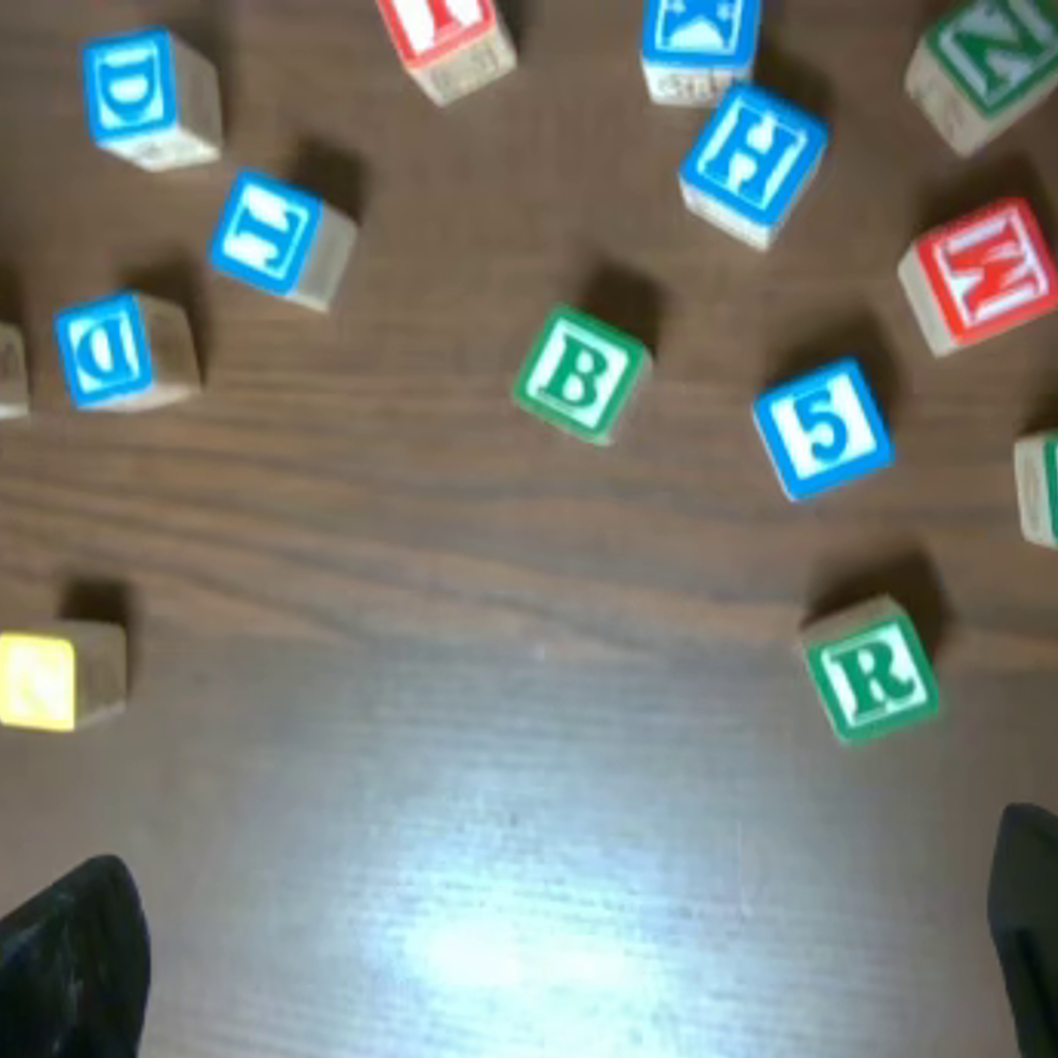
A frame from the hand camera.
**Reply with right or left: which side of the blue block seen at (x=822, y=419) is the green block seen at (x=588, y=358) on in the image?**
left

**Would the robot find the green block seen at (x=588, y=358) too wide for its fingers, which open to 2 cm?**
Yes.

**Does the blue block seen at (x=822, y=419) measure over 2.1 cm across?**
Yes.

